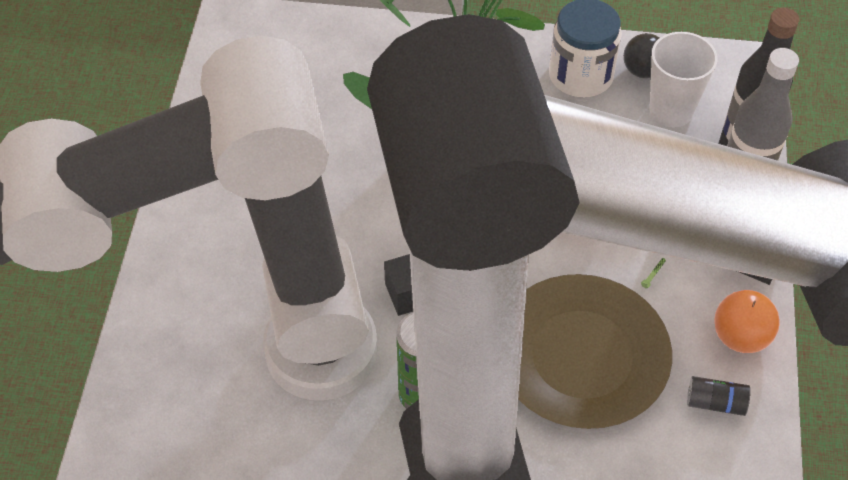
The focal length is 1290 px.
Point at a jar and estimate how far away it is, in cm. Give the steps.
Position in the image: (585, 48)
Edge pixels: (552, 44), (617, 52)
Size in pixels = √((617 - 552)² + (52 - 44)²) = 65 px
Real size ≈ 7.9 cm
Distance from the camera = focal length · real size / size in pixels = 1290 · 7.9 / 65 = 156.8 cm
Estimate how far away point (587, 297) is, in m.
1.45
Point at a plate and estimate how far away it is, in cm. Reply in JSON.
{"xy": [591, 352], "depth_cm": 141.6}
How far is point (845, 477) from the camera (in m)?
2.23
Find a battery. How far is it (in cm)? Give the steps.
Position in the image: (718, 395)
Edge pixels: (688, 390), (749, 400)
Size in pixels = √((749 - 688)² + (400 - 390)²) = 62 px
Real size ≈ 6.4 cm
Distance from the camera = focal length · real size / size in pixels = 1290 · 6.4 / 62 = 133.2 cm
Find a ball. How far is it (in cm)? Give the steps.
Position in the image: (640, 54)
Edge pixels: (634, 75), (644, 33)
Size in pixels = √((644 - 634)² + (75 - 33)²) = 43 px
Real size ≈ 5.3 cm
Distance from the camera = focal length · real size / size in pixels = 1290 · 5.3 / 43 = 159.0 cm
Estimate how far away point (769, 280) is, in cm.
146.4
